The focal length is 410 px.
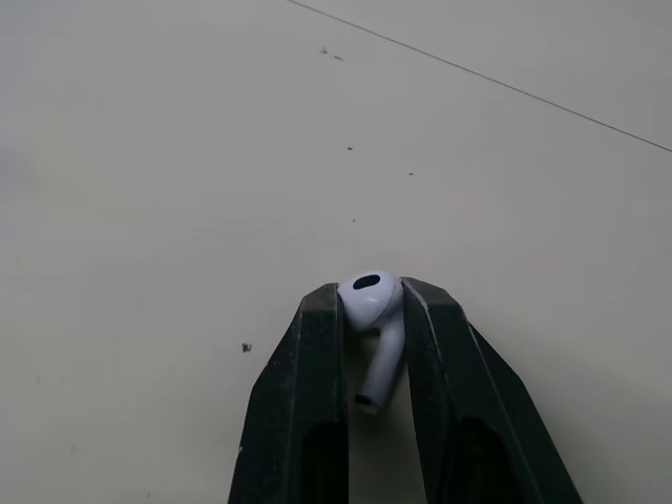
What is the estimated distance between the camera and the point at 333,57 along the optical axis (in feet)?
0.61

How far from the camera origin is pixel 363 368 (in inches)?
3.64

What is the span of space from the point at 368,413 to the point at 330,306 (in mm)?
28

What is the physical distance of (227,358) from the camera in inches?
3.90

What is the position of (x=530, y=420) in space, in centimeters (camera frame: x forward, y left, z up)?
(6.0, -2.9, -2.5)

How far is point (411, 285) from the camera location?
3.48 inches

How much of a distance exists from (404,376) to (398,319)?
0.49 inches

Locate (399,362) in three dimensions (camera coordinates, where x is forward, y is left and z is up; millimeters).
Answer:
(90, -14, -24)

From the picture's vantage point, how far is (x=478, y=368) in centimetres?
6.5

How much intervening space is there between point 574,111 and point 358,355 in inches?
5.84

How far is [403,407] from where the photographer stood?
0.295 ft

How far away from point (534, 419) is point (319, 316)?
0.04m

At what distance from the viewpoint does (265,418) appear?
0.06m

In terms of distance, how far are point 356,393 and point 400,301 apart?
2.2cm

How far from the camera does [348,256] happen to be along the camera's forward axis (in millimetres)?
118

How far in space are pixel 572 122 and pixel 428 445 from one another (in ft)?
0.50

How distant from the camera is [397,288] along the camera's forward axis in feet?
0.30

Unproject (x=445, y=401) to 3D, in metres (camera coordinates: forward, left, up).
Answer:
(0.062, -0.016, -0.022)
